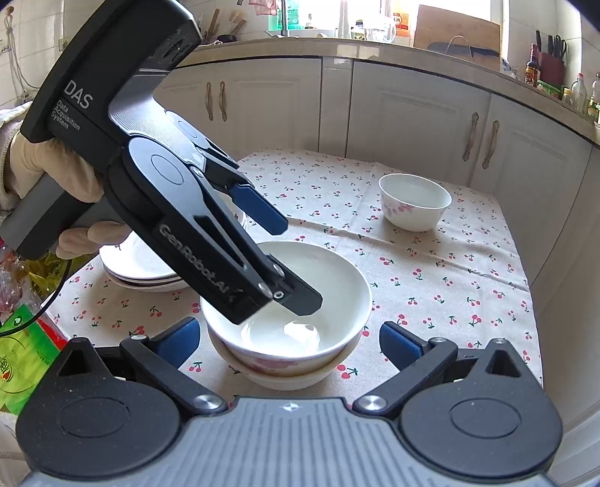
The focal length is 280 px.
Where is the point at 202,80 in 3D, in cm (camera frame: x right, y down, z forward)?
(-30.6, -61.0, 79.5)

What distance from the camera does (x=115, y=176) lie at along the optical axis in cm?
8.2

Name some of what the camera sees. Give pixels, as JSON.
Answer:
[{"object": "window", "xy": [375, 11]}, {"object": "bowl", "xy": [300, 331]}]

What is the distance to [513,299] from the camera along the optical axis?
256mm

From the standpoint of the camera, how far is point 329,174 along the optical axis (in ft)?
1.707

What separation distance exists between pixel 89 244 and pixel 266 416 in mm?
149

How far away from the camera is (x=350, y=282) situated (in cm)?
18.3

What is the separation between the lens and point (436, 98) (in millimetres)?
568

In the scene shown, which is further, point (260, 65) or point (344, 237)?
point (260, 65)

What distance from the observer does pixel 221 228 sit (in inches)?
4.20

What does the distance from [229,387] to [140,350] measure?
14.2cm

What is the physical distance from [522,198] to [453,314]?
648mm

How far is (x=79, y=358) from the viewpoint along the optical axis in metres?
0.065

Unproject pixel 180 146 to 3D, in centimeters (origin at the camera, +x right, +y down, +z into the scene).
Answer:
(-5.7, -5.7, 12.9)

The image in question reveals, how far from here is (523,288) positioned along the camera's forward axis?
0.269m

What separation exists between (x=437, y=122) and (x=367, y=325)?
639 millimetres

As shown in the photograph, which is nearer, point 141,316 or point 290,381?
point 290,381

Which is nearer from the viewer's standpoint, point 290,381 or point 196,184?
point 196,184
